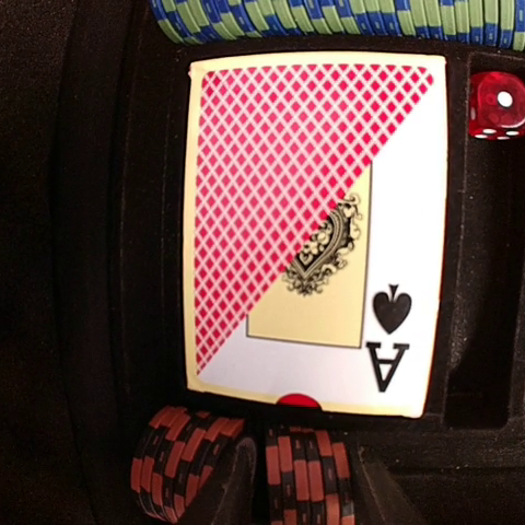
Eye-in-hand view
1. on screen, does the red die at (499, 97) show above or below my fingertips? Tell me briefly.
The red die at (499, 97) appears above the fingertips in the image.
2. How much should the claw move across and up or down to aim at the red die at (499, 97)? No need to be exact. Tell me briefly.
Shift it 0.05 m right and 0.09 m up.
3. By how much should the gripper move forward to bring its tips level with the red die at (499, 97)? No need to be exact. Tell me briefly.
Approximately 0.03 m.
